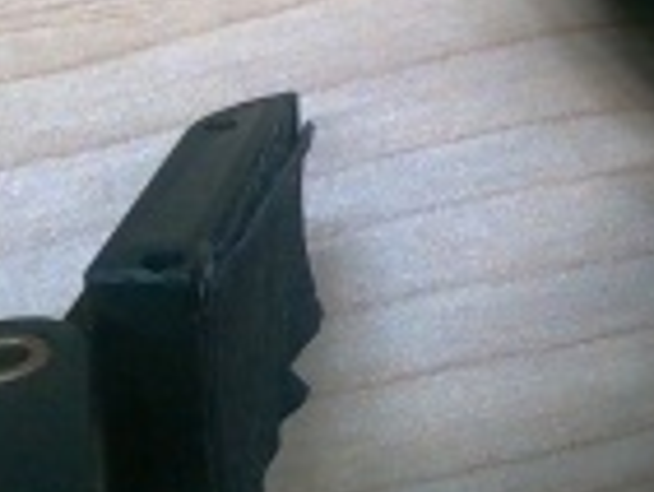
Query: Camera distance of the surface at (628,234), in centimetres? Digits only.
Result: 14.1
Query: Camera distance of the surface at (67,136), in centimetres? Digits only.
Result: 14.9
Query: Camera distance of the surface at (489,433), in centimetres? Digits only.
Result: 13.4
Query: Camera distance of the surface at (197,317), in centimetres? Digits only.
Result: 7.5
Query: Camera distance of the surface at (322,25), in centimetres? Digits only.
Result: 15.3
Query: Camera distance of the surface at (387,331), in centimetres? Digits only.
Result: 13.9
